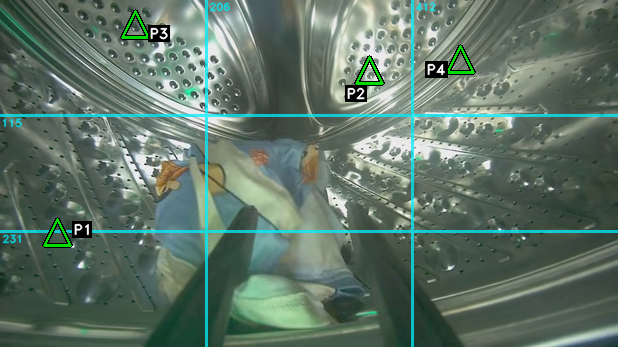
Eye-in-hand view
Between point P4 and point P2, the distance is 4.1 inches.
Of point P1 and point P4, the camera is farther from point P4.
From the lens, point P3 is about 9.2 inches away.
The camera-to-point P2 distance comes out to 11.5 inches.
